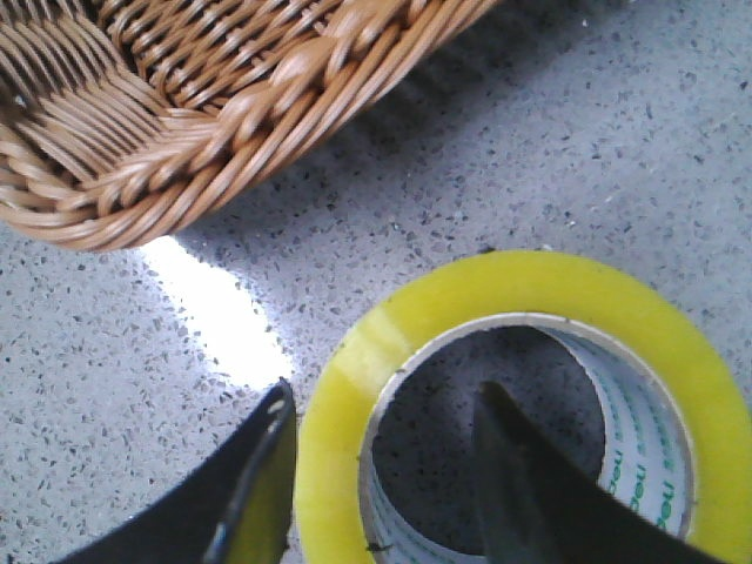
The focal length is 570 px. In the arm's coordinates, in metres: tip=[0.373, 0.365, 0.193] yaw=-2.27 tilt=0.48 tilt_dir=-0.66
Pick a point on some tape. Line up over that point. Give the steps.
Tape: pixel (677, 458)
Where the gripper would land: (384, 413)
Gap right in the image ≈ 0.072 m
Gap up in the image ≈ -0.014 m
Image right, in the arm's axes = (cos(yaw), sin(yaw)) = (cos(-2.27), sin(-2.27)) = (-0.644, -0.765)
Image up, in the arm's axes = (-sin(yaw), cos(yaw)) = (0.765, -0.644)
Move = gap right × image right + gap up × image up = 0.072 × (-0.644, -0.765) + (-0.014) × (0.765, -0.644) = (-0.057, -0.046) m
Target = tip + move = (0.373, 0.365) + (-0.057, -0.046) = (0.316, 0.319) m
Length of the move = √((-0.057)² + (-0.046)²) = 0.073 m
Lined up before moving (within 0.02 m)? 0.073 ≥ 0.02, so no
